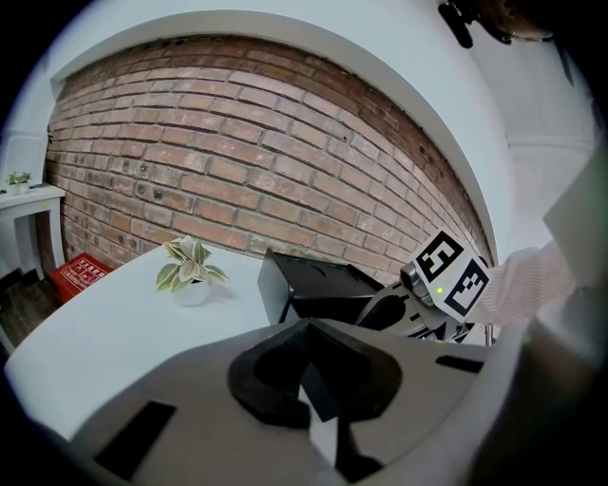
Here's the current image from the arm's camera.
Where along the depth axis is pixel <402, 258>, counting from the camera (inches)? 22.0 in
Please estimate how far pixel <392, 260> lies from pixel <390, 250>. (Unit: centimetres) 5.4 cm
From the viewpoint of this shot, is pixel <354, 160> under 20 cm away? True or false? false
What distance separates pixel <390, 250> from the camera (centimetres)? 52.9 cm
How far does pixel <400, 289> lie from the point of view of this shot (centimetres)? 18.4 cm
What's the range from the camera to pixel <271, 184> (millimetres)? 369 mm
